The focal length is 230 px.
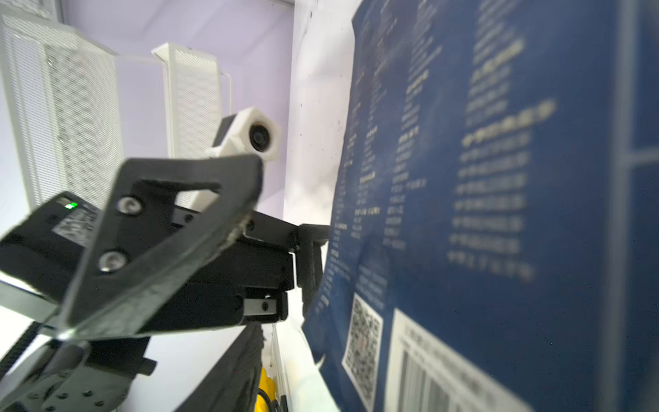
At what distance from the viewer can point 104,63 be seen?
0.370 meters

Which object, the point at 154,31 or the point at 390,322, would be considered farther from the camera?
the point at 154,31

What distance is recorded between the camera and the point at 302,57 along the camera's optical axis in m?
0.377

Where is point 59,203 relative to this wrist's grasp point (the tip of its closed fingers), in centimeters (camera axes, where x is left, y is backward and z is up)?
(16.6, -5.1, 4.8)

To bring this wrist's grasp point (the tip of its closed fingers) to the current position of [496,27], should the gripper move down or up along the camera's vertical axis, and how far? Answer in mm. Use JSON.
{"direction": "up", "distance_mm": 87}

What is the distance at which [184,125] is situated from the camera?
0.347 m

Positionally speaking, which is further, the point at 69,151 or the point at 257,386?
the point at 69,151

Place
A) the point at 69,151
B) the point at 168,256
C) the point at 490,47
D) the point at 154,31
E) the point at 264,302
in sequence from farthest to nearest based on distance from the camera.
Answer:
the point at 154,31 → the point at 69,151 → the point at 264,302 → the point at 168,256 → the point at 490,47

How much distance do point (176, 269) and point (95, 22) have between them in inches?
22.56

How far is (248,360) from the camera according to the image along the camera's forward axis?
79 millimetres

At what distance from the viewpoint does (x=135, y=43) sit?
1.397 ft

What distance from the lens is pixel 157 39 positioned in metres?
0.434

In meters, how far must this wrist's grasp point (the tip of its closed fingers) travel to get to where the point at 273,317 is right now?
0.086

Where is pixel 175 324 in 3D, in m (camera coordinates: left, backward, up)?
(0.068, -0.105, -0.053)

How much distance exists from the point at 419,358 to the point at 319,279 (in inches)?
4.13

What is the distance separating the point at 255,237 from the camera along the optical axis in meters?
0.156

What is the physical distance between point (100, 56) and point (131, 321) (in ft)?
1.518

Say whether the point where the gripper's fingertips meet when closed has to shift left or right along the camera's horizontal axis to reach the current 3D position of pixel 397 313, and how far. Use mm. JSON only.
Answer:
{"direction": "right", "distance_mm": 27}

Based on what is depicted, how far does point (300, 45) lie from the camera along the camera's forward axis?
391 mm

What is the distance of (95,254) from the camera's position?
84mm

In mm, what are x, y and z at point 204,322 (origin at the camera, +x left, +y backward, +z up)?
(60, -115, -57)

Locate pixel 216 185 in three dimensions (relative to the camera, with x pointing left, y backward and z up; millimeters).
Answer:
(38, -80, 5)

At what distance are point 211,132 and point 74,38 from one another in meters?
0.189

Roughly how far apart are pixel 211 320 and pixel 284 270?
66mm

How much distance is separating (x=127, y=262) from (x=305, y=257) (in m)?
0.112

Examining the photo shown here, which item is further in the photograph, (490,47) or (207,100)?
(207,100)

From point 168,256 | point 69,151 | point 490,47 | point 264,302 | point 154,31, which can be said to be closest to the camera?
point 490,47
